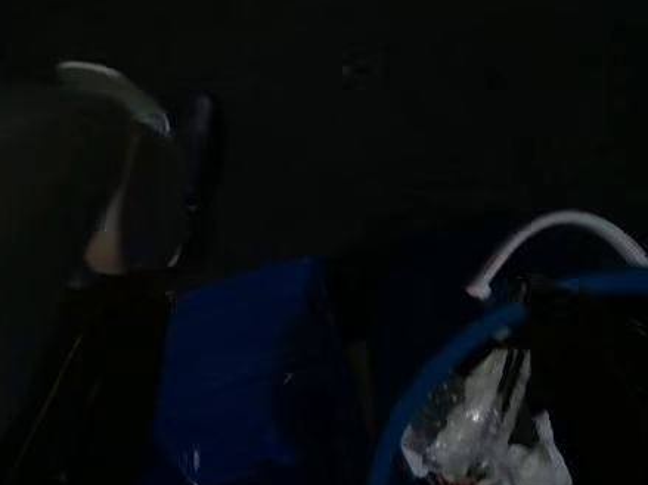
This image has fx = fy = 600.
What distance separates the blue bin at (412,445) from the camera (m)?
0.336 meters.
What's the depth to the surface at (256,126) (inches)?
23.5 inches.
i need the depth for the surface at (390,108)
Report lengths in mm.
607 millimeters.
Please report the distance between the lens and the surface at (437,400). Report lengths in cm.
33.4 centimeters.
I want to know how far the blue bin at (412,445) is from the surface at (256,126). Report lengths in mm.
367 millimeters.
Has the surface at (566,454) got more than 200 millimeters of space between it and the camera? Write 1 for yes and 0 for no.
0
